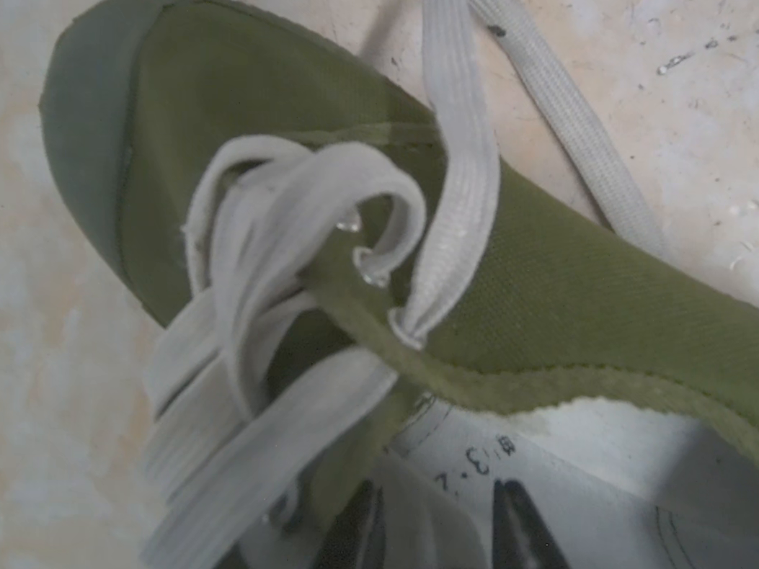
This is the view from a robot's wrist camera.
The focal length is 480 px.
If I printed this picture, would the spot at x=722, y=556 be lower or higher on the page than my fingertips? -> In the picture, the spot at x=722, y=556 appears lower than the fingertips.
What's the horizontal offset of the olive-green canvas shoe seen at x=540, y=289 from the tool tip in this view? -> That's 19 mm to the right.
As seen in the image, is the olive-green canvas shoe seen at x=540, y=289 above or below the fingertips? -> In the image, the olive-green canvas shoe seen at x=540, y=289 is above the fingertips.
